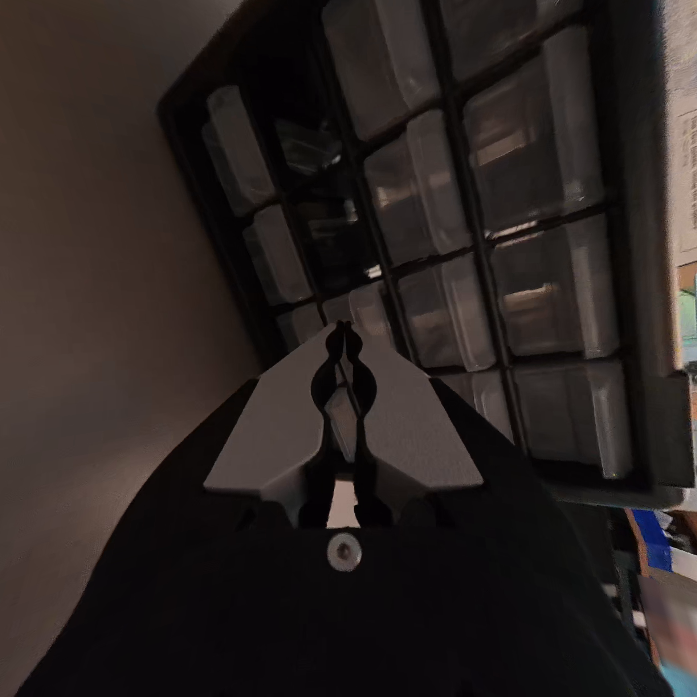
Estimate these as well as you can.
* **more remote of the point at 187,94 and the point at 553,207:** the point at 187,94
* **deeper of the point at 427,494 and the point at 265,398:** the point at 265,398
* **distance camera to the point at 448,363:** 16.0 centimeters
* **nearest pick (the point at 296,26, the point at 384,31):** the point at 384,31
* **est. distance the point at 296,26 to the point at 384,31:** 4.9 centimeters
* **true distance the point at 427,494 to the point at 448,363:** 10.6 centimeters
